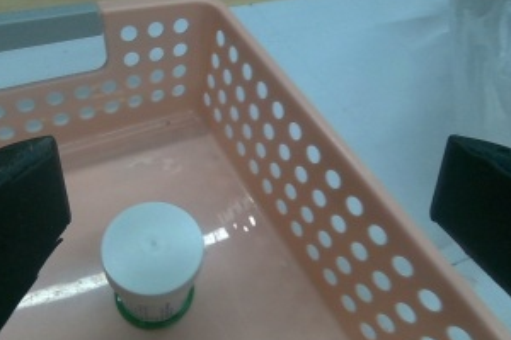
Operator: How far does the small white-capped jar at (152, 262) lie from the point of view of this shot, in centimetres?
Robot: It's 14.1 centimetres away.
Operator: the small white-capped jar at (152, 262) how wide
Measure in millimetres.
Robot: Probably around 37 millimetres.
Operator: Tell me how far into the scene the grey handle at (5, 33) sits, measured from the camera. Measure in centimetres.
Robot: Roughly 16.8 centimetres from the viewpoint.
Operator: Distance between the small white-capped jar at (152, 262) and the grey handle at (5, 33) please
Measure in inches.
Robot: Straight line: 4.9 inches.
